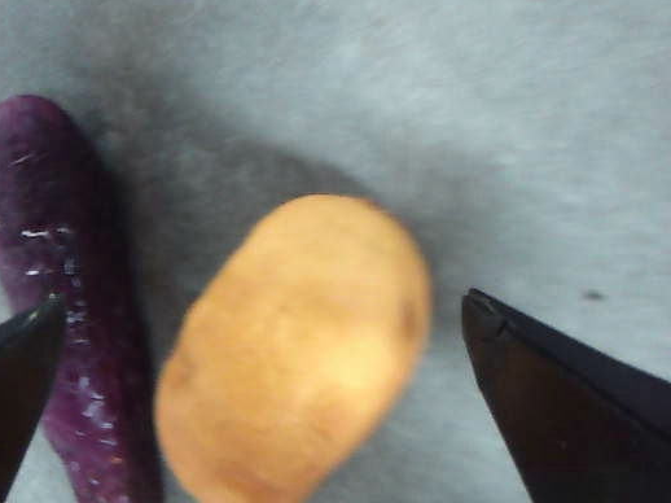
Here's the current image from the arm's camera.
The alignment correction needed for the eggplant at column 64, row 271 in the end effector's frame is 67 mm left and 21 mm down.
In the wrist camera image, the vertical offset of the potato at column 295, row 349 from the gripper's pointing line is 16 mm down.
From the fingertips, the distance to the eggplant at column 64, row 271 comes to 91 mm.
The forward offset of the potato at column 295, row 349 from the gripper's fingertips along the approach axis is 8 mm.
